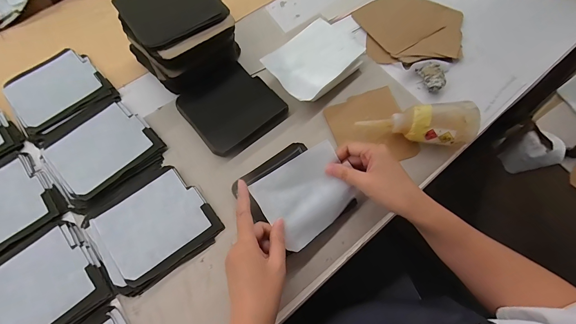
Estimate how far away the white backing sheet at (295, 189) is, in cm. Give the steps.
Opposite edges: (260, 208), (338, 160)
Physical size ≈ 12.1 cm
Size in pixels = √((338 - 260)² + (208 - 160)²) = 92 px
Focal length ≈ 290 px
Distance = focal length × physical size / size in pixels = 290 × 12.1 / 92 = 38.1 cm
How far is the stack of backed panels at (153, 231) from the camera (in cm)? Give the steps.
Opposite edges: (102, 262), (200, 191)
Physical size ≈ 16.8 cm
Size in pixels = √((200 - 102)² + (262 - 191)²) = 121 px
Distance = focal length × physical size / size in pixels = 290 × 16.8 / 121 = 40.3 cm
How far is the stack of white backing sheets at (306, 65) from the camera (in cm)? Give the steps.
Opposite edges: (281, 85), (348, 33)
Physical size ≈ 14.6 cm
Size in pixels = √((348 - 281)² + (85 - 33)²) = 85 px
Distance = focal length × physical size / size in pixels = 290 × 14.6 / 85 = 49.8 cm
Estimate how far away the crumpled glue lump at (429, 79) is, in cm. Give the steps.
Opposite edges: (420, 67), (437, 91)
Physical size ≈ 5.3 cm
Size in pixels = √((437 - 420)² + (91 - 67)²) = 29 px
Distance = focal length × physical size / size in pixels = 290 × 5.3 / 29 = 53.0 cm
